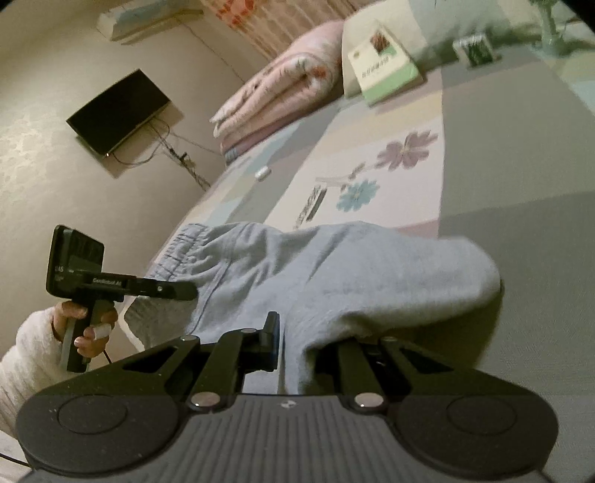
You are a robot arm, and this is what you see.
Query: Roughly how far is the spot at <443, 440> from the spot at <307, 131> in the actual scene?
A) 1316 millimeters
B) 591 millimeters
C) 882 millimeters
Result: C) 882 millimeters
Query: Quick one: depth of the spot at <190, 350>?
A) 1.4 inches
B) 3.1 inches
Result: B) 3.1 inches
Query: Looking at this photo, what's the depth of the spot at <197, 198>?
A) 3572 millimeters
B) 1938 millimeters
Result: B) 1938 millimeters
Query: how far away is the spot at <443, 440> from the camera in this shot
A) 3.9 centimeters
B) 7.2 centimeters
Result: A) 3.9 centimeters
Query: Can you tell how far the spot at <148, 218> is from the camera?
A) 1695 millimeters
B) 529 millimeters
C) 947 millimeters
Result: A) 1695 millimeters
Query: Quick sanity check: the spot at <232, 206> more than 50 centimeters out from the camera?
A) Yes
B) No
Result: A) Yes
